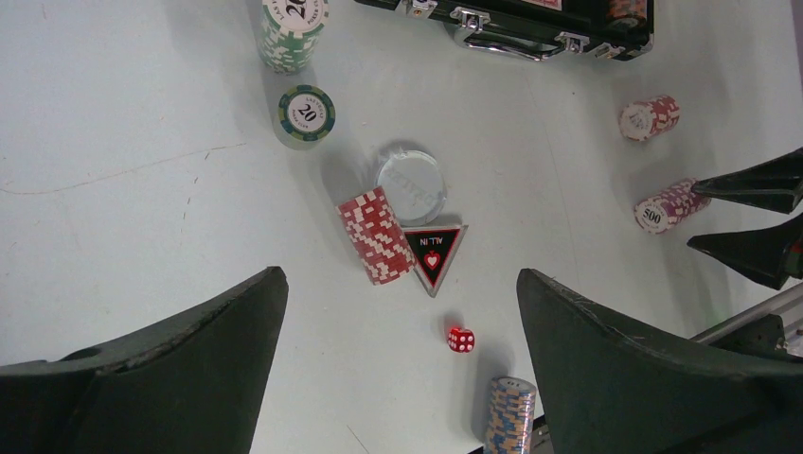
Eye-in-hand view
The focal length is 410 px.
1. How far are the fingers' ends from the red die in centimeters? A rough figure will do. Format: JSON
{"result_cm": 22}
2. Question for the scene: gripper goes 18cm ahead in its facing direction — is the triangular dealer token still beyond it? Format: JSON
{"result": false}
